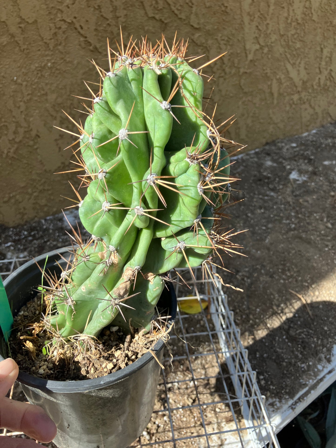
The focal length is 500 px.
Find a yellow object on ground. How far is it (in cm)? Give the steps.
Position in the image: (191, 305)
Edges: (178, 306), (207, 304)
Apparent span = sqrt((207 - 178)^2 + (306 - 304)^2) = 29 px
Physical span ≈ 3.6 cm
Depth = focal length * physical span / apparent span = 500 * 3.6 / 29 = 62.1 cm
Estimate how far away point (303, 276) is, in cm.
72.0
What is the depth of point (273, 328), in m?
0.648
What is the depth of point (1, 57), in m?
0.640
